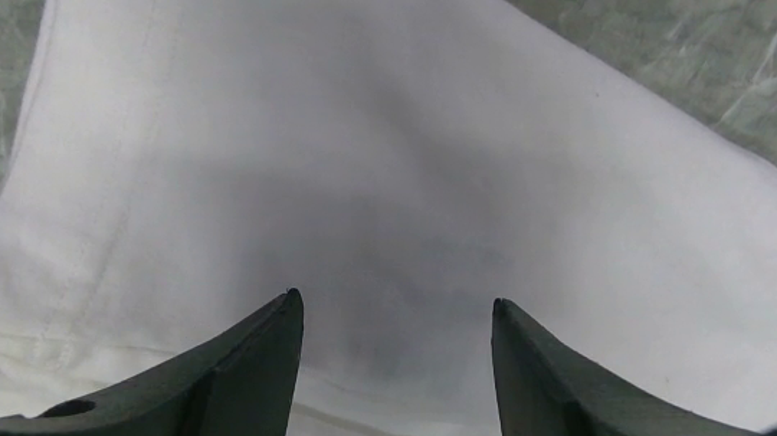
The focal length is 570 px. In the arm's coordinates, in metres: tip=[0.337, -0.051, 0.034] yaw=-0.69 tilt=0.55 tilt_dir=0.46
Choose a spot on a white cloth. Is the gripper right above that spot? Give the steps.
White cloth: pixel (278, 101)
Spot straight below the gripper: (380, 273)
Gap right in the picture ≈ -0.026 m
Gap up in the picture ≈ 0.051 m
Picture right, in the arm's axes = (cos(yaw), sin(yaw)) = (cos(-0.69), sin(-0.69)) = (0.771, -0.637)
Picture up, in the arm's axes = (-sin(yaw), cos(yaw)) = (0.637, 0.771)
Move = gap right × picture right + gap up × picture up = -0.026 × (0.771, -0.637) + 0.051 × (0.637, 0.771) = (0.012, 0.056) m
Goal = tip + move = (0.337, -0.051) + (0.012, 0.056) = (0.349, 0.005) m
Distance to move = √(0.012² + 0.056²) = 0.057 m
Lined up (within 0.02 m)? 0.057 ≥ 0.02, so no
